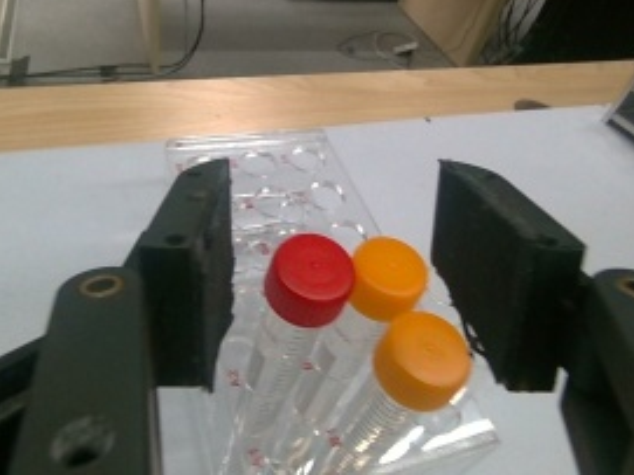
> If I'm looking through this camera, how far away is the red-capped tube (millimeters)?
118 millimeters
